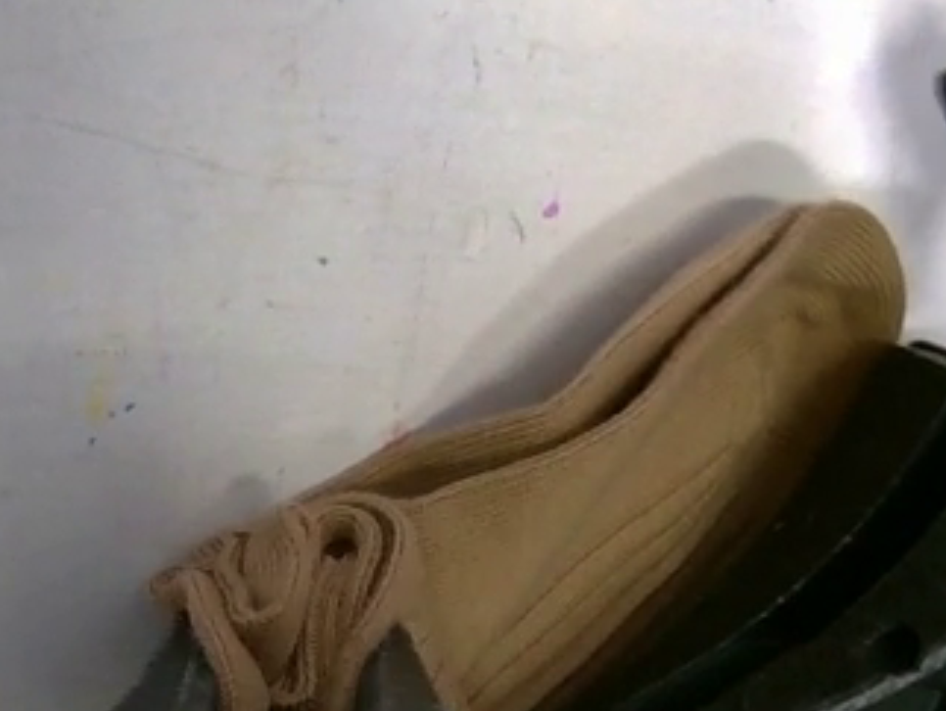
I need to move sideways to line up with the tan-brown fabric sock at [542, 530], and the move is 1.4 in to the right.
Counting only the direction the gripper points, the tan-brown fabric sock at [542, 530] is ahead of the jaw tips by 1.2 in.
